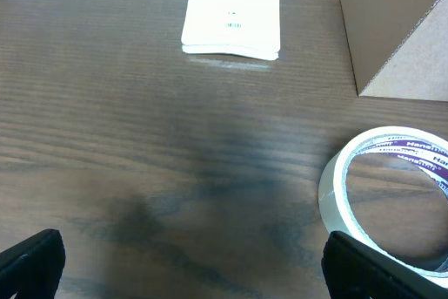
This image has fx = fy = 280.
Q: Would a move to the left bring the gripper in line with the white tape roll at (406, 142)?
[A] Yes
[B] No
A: [B] No
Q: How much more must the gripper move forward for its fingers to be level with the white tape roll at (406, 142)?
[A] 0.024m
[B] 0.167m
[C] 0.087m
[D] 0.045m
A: [C] 0.087m
